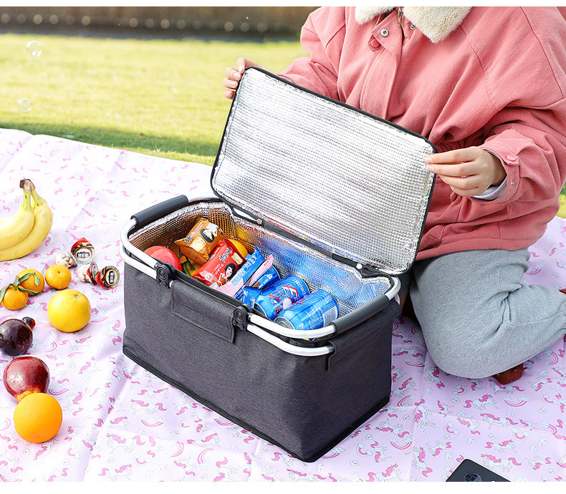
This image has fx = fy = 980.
(1) Estimate the real-world distance between the snack package at (220, 264) and the foil-lined lid at (324, 172).
Solution: Approximately 0.25 metres
(2) Estimate the real-world distance between the orange fruit at (38, 417) and the blue soda can at (310, 312).
Solution: Approximately 0.46 metres
(3) Find the distance between the orange snack packet at (200, 241) and the camera.
Solution: Approximately 1.76 metres
(4) Can I get the width of the blue soda can at (310, 312)?
Solution: Approximately 0.06 metres
